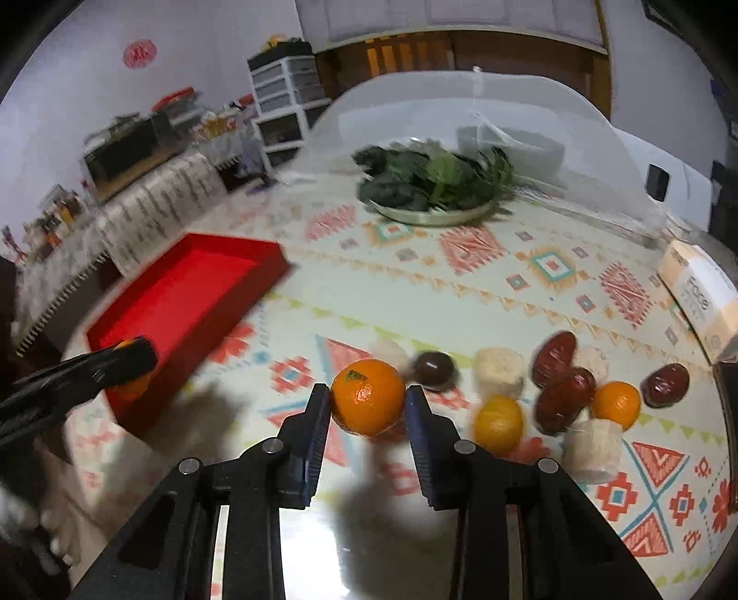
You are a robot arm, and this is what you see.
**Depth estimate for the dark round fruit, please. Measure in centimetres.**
16 centimetres

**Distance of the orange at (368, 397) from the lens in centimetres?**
11 centimetres

